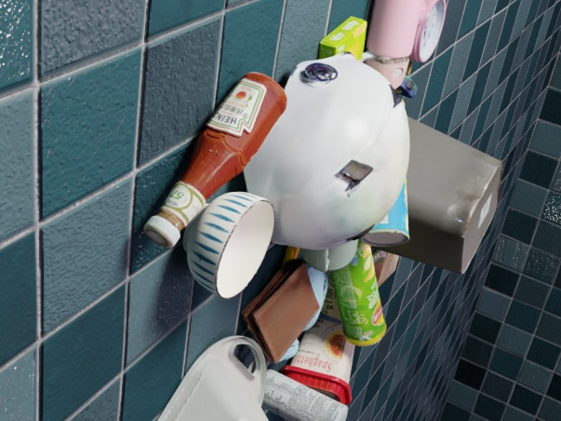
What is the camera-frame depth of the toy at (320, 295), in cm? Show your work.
Opposite edges: (315, 268), (287, 360)
Actual size across the view: about 14.8 cm
Size in the image = sqrt((315 - 287)^2 + (360 - 268)^2) = 96 px
Focal length: about 850 px
Distance = focal length * actual size / size in the image = 850 * 14.8 / 96 = 131.0 cm
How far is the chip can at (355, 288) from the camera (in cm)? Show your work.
Opposite edges: (358, 243), (378, 342)
Actual size across the view: about 15.8 cm
Size in the image = sqrt((378 - 358)^2 + (342 - 243)^2) = 101 px
Distance = focal length * actual size / size in the image = 850 * 15.8 / 101 = 133.0 cm
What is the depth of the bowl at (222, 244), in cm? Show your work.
Opposite edges: (228, 192), (228, 298)
Actual size across the view: about 11.6 cm
Size in the image = 298 - 192 = 106 px
Distance = focal length * actual size / size in the image = 850 * 11.6 / 106 = 93.0 cm
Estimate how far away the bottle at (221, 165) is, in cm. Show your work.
Opposite edges: (272, 79), (157, 244)
Actual size across the view: about 20.1 cm
Size in the image = sqrt((272 - 157)^2 + (244 - 79)^2) = 201 px
Distance = focal length * actual size / size in the image = 850 * 20.1 / 201 = 85.0 cm
